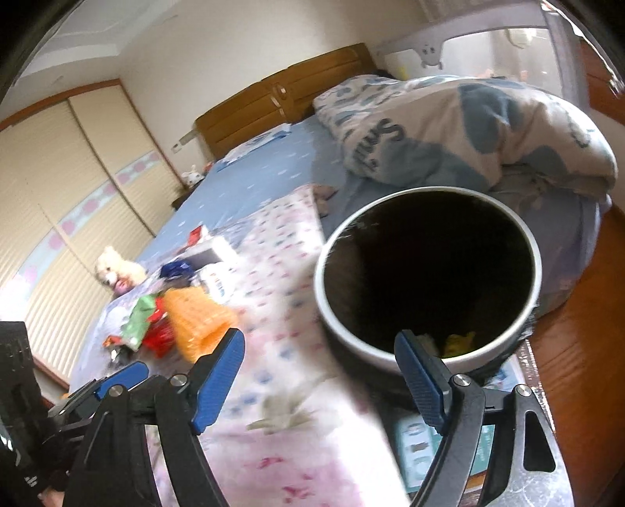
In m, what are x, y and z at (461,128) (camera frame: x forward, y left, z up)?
(0.265, -0.213, 0.205)

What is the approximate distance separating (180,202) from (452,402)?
261.7cm

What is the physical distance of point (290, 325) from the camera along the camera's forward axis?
215 millimetres

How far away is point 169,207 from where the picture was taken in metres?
2.108

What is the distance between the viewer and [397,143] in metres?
0.348

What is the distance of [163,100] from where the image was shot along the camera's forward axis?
165.8cm

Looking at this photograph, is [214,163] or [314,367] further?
[214,163]

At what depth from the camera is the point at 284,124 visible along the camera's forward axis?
5.998ft

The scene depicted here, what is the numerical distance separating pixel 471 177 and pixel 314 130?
1.277 m

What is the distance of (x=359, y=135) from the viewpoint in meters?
0.393

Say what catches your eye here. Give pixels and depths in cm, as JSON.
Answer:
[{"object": "white-rimmed bin", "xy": [425, 273], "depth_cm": 27.6}]

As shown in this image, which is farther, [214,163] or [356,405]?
[214,163]

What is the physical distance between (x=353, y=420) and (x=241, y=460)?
94mm

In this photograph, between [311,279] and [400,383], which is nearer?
[400,383]

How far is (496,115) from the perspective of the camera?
21.7 centimetres

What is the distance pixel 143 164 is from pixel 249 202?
2.009 meters

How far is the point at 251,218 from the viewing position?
452mm

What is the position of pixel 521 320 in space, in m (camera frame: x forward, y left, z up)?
(0.110, -0.130, -0.034)
